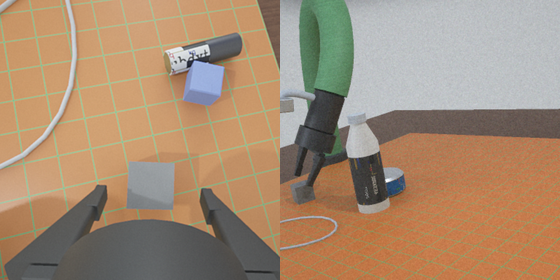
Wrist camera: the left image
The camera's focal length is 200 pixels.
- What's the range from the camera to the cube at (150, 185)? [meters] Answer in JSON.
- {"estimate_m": 0.140}
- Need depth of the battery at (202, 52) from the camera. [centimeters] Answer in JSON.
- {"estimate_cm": 17.3}
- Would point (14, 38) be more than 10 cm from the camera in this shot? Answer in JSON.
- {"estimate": true}
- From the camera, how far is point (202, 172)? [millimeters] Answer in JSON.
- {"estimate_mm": 175}
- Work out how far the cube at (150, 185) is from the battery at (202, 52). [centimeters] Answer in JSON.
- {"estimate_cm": 12.4}
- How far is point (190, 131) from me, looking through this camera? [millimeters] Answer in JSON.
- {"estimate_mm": 182}
